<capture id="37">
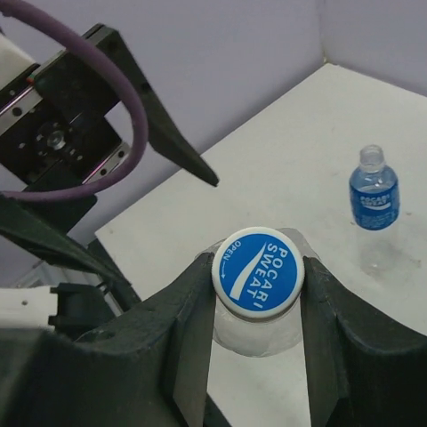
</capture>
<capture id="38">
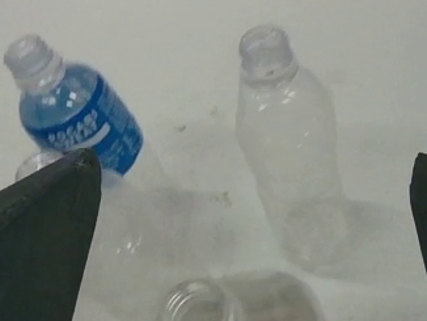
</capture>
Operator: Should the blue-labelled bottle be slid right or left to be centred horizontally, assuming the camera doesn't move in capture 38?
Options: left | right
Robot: right
